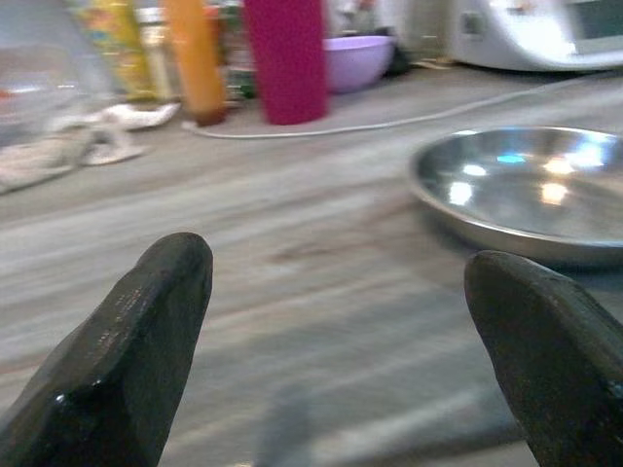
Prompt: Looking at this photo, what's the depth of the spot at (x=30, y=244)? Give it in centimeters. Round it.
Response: 27 cm

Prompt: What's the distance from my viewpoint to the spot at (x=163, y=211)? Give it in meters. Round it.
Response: 0.30 m

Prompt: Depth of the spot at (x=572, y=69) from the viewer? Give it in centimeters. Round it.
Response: 49 cm

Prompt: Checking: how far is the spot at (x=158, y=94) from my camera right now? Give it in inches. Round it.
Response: 24 in

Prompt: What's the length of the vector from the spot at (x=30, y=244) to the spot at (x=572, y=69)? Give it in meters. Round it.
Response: 0.60 m

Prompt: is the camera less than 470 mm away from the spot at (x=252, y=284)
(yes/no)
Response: Yes

